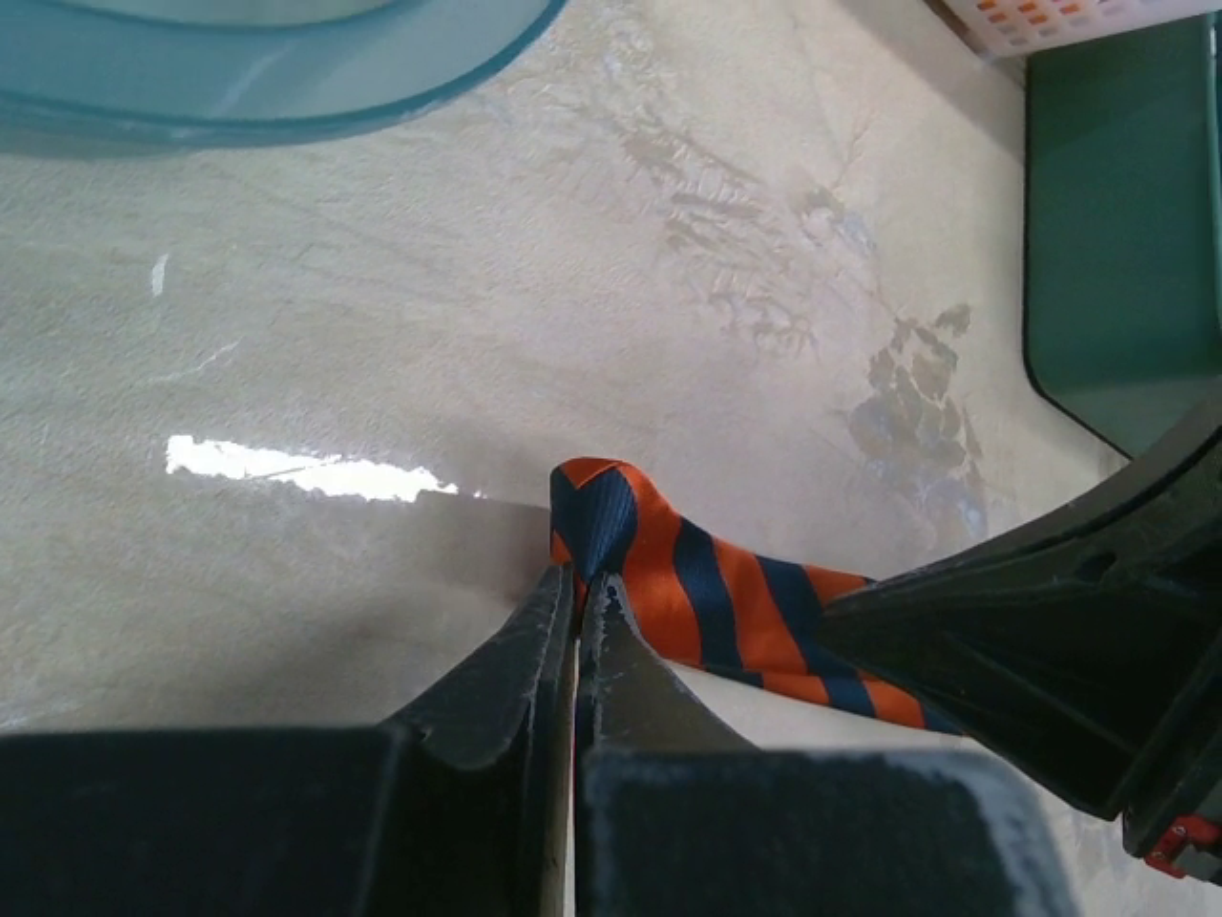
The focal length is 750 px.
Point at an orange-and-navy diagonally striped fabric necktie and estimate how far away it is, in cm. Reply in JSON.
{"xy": [722, 610], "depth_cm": 21.1}
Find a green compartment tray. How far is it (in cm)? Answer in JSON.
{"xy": [1121, 323], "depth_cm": 33.3}
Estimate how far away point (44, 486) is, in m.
0.129
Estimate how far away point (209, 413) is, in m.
0.146
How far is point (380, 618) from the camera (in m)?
0.163
